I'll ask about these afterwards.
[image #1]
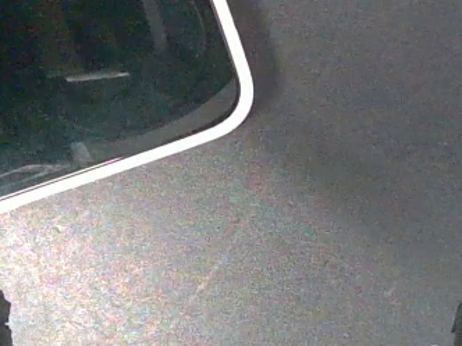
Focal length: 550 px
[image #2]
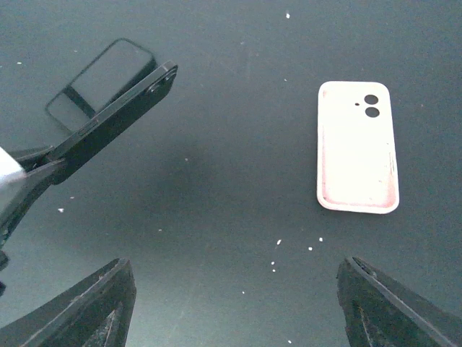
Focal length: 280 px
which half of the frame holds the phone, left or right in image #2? Right
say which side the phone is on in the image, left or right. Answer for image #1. Left
